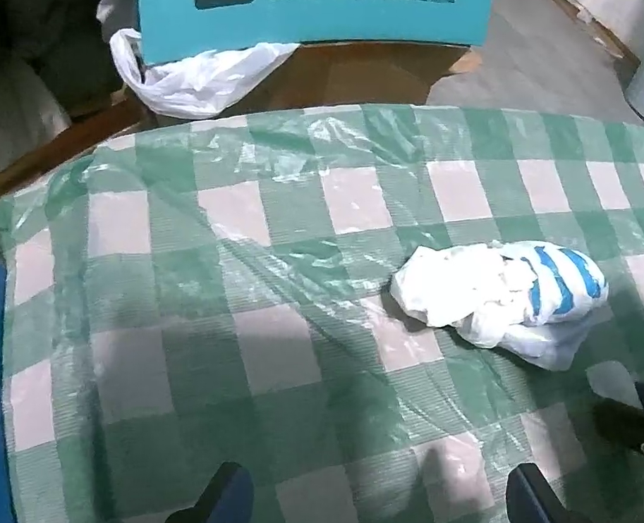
Q1. camera to the point at <518, 142> distance pls
A) 12.4 centimeters
B) 23.7 centimeters
A1. B)

Q2. What depth does the camera see the point at <476, 207> at?
A) 31.4 centimeters
B) 21.9 centimeters
C) 10.7 centimeters
D) 15.3 centimeters
A2. B)

Q3. how much deeper in the frame is the point at <545, 195> than the point at <172, 431>
A) 4.5 centimeters
B) 2.3 centimeters
C) 8.8 centimeters
A3. C)

Q4. Is the point at <294, 156> less than 10 centimeters out from the lens?
A) No
B) Yes
A4. A)

Q5. The point at <453, 185> to the point at <294, 156>, how far?
A) 32.2 centimeters
B) 16.4 centimeters
C) 63.3 centimeters
D) 8.4 centimeters
A5. D)

Q6. distance the point at <518, 142> and the point at <476, 207>
A) 6.0 centimeters
B) 3.4 centimeters
A6. A)

Q7. How do the point at <312, 292> and the point at <453, 185> compare, which is closer to the camera?
A) the point at <312, 292>
B) the point at <453, 185>
A7. A)

